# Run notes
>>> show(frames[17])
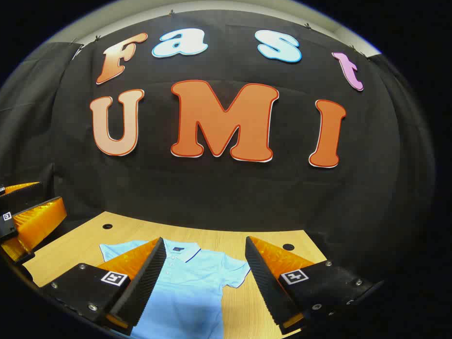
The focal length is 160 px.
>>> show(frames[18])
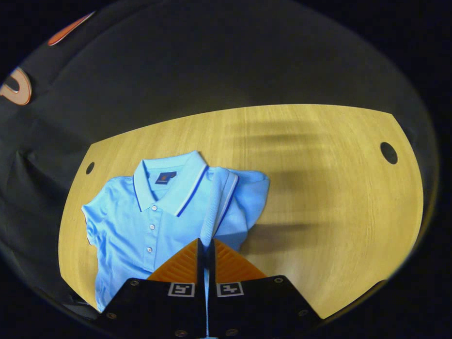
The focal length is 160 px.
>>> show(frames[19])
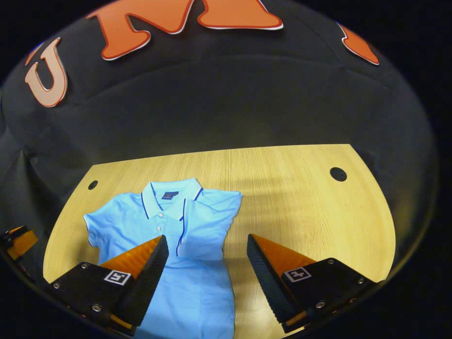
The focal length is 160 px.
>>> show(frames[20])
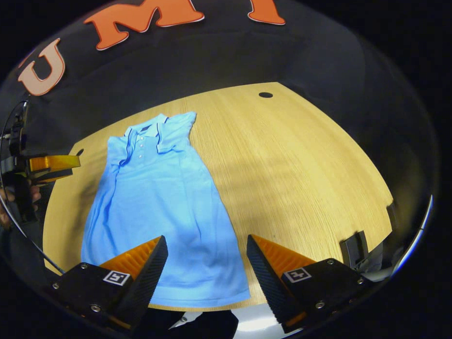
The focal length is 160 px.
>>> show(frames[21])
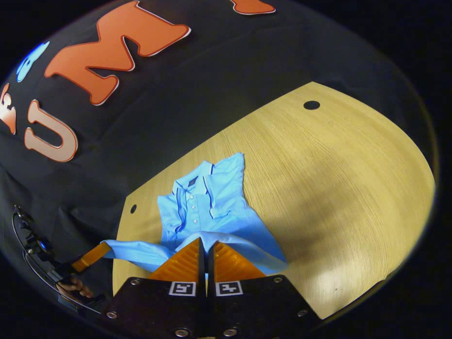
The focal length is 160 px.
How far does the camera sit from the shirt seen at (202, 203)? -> Around 384 millimetres.
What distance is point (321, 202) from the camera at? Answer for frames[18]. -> It's roughly 182 millimetres from the lens.
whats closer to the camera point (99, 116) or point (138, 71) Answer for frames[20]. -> Point (138, 71), it seems.
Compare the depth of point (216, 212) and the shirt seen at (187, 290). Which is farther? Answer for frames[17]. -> The more distant is point (216, 212).
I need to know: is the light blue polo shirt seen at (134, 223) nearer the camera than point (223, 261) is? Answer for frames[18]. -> no
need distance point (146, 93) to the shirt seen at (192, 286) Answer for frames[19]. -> Around 448 millimetres, point to point.
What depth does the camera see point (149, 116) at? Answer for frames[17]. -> Close to 490 millimetres.
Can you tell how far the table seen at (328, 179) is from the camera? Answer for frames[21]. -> Around 244 millimetres.
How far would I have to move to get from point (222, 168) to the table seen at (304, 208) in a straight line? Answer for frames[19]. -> Looks like 239 millimetres.
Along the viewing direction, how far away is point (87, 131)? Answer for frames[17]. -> I'd say 497 millimetres.
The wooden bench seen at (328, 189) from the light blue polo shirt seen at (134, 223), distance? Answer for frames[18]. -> Just about 329 millimetres.
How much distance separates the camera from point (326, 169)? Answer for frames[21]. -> About 257 millimetres from the camera.
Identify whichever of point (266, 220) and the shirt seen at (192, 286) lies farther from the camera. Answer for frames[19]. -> That's point (266, 220).
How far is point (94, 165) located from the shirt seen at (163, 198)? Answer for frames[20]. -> Straight line: 342 millimetres.
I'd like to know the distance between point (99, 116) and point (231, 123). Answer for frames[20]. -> Somewhere around 583 millimetres.
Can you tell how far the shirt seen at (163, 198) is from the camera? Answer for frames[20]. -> It's roughly 273 millimetres from the lens.
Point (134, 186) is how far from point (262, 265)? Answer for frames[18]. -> I get 281 millimetres.
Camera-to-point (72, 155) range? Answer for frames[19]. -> Roughly 419 millimetres.
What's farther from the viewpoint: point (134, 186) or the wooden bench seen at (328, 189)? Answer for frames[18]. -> I'd go with point (134, 186).
